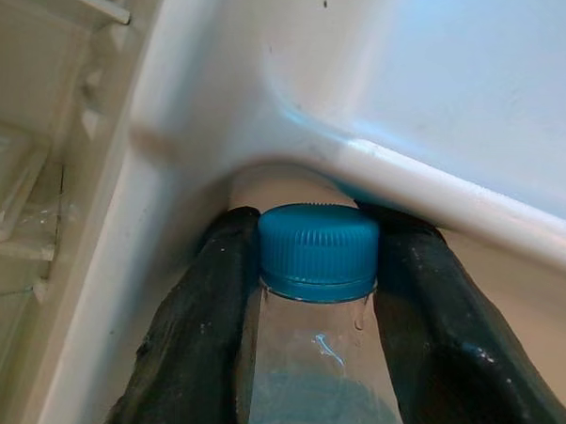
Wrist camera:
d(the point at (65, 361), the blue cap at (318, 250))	55 mm.
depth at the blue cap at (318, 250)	78 mm.
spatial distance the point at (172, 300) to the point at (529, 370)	59 mm.
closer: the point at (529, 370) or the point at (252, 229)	The point at (529, 370).
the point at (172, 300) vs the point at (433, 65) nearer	The point at (172, 300).
